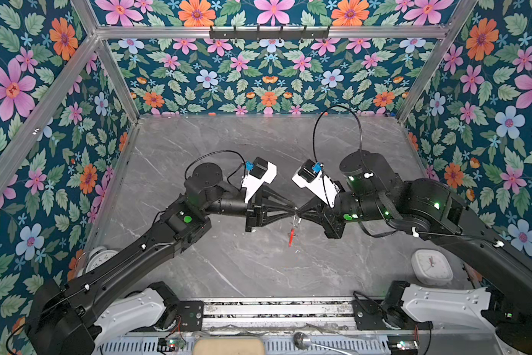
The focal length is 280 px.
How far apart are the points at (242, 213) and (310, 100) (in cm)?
75.5
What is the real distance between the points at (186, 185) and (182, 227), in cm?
8.3
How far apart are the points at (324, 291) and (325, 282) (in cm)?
2.4
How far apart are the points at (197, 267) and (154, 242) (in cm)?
39.8
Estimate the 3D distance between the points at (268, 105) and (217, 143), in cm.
28.6
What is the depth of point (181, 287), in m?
0.808
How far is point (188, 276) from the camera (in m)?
0.828
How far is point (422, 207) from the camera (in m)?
0.406
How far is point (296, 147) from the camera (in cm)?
112.6
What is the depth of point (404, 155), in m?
1.098
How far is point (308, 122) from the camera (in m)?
1.222
